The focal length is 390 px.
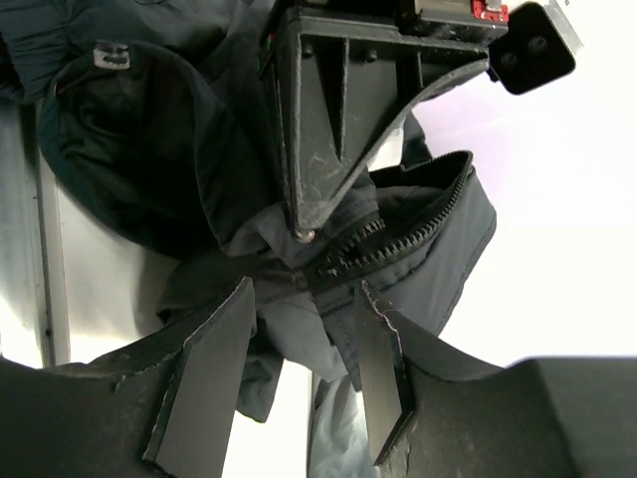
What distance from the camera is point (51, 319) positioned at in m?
0.23

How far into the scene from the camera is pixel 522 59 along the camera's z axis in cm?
20.5

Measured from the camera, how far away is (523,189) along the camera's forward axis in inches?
28.99

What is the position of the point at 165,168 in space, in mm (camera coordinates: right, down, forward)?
(-107, -53, 272)

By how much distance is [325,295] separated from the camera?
17.5 cm

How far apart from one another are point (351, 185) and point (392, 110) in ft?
0.13

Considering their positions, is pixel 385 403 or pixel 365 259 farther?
pixel 365 259

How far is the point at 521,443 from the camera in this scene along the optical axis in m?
0.04

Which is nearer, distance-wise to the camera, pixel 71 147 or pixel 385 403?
pixel 385 403

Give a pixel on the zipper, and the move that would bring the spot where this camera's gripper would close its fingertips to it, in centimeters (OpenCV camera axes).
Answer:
(416, 237), offset (5.1, -2.0, 2.9)

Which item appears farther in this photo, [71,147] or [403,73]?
[71,147]

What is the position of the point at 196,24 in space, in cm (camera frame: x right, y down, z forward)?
(-8.5, -15.3, 26.8)

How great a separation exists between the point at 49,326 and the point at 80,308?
0.063 feet

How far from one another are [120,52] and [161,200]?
0.319 feet

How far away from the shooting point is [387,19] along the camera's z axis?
0.16 metres

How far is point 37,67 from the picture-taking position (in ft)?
0.67

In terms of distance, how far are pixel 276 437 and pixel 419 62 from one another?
351 mm

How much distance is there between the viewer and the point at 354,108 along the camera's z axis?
16.8 cm
